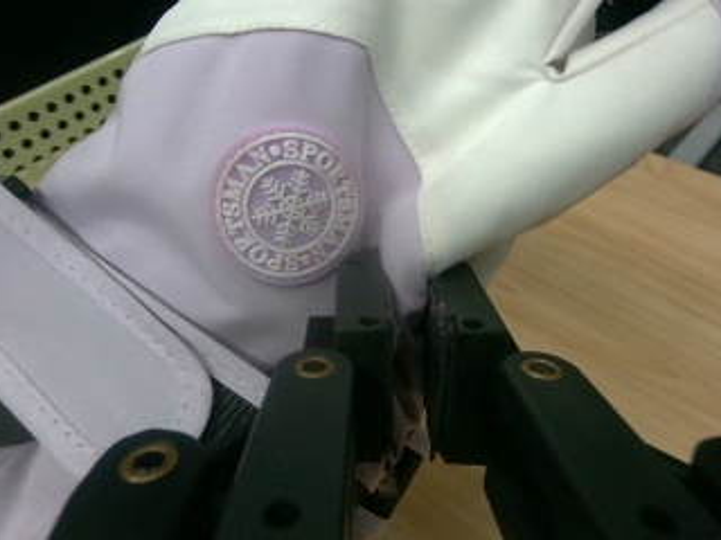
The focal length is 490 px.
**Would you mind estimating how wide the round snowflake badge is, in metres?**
Roughly 0.028 m

